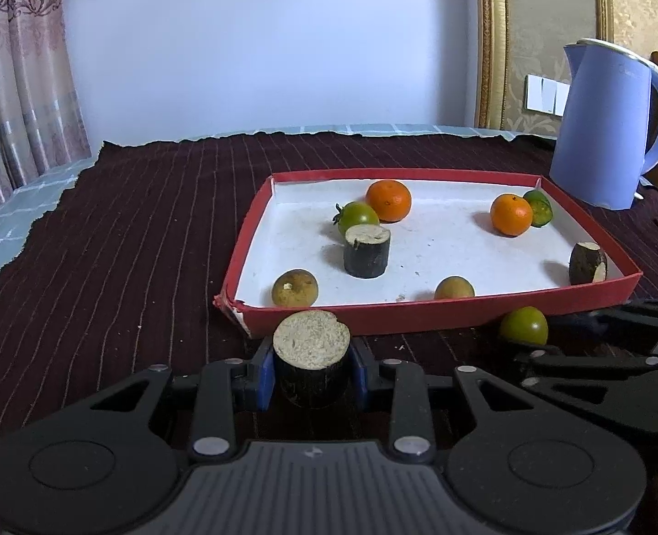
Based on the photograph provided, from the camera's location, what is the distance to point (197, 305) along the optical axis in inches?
9.17

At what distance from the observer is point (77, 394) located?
16.1cm

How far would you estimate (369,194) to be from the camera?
312mm

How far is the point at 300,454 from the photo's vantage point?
2.28 inches

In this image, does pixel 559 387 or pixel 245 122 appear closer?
pixel 559 387

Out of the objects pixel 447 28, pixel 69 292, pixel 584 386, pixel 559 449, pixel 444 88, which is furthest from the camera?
pixel 444 88

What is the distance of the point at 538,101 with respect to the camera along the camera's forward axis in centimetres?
66.0

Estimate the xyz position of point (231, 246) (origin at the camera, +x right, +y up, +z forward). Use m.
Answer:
(-0.086, 0.019, 0.294)

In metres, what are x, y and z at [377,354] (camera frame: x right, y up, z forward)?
(0.029, -0.051, 0.198)

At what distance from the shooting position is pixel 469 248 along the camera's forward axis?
280 millimetres

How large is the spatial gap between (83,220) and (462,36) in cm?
91.1

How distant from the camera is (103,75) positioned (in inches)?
30.43

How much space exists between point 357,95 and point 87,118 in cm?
88.4

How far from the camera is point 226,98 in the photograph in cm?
83.5

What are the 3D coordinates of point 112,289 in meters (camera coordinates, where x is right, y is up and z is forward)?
(-0.182, -0.019, 0.247)

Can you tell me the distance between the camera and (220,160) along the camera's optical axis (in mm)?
483

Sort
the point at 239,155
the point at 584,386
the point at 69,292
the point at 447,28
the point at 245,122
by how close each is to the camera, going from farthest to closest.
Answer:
the point at 245,122 > the point at 447,28 > the point at 239,155 > the point at 69,292 > the point at 584,386

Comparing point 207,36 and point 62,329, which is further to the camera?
point 207,36

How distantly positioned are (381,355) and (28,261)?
1.292ft

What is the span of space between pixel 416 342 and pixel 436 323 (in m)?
0.017

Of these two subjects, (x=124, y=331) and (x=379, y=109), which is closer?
(x=124, y=331)

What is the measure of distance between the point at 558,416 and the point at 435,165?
43.5 cm

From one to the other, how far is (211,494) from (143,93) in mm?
1093
